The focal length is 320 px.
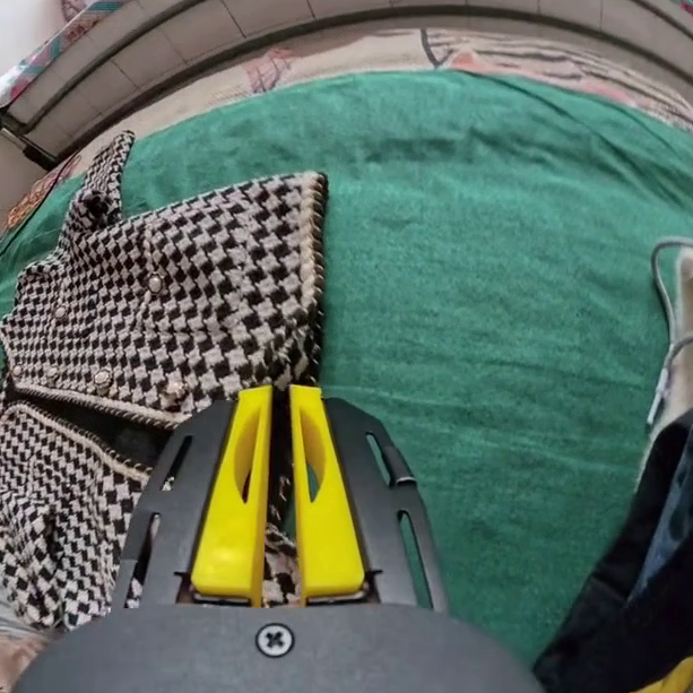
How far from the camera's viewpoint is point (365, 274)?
0.298 meters

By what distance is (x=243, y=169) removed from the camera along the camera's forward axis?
40.3cm

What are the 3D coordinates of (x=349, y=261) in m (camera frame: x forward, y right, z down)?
(0.305, 0.004, -0.081)

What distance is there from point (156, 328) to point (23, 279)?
460 millimetres

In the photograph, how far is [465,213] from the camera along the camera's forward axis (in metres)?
0.304

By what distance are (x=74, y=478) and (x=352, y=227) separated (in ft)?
1.528

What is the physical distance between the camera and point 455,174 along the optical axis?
328mm

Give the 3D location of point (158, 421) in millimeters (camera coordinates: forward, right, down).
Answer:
(276, -188, 71)

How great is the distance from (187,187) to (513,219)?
0.442m

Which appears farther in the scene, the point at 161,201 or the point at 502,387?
the point at 161,201

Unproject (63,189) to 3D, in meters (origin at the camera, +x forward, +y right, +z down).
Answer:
(0.613, -0.749, -0.486)

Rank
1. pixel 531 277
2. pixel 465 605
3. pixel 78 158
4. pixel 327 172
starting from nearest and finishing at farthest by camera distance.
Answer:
pixel 465 605 → pixel 531 277 → pixel 327 172 → pixel 78 158

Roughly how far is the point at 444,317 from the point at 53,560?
543 millimetres

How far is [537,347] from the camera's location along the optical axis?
0.820ft

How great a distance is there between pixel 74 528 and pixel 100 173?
2.301 feet

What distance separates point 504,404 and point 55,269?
28.69 inches

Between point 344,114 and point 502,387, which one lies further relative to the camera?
point 344,114

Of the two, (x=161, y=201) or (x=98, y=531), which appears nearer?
(x=98, y=531)

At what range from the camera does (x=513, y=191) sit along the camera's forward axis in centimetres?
30.5

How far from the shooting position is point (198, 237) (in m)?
0.322

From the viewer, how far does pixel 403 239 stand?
0.308 meters

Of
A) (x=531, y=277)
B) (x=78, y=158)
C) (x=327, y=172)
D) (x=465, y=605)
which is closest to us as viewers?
(x=465, y=605)

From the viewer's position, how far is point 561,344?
246 mm
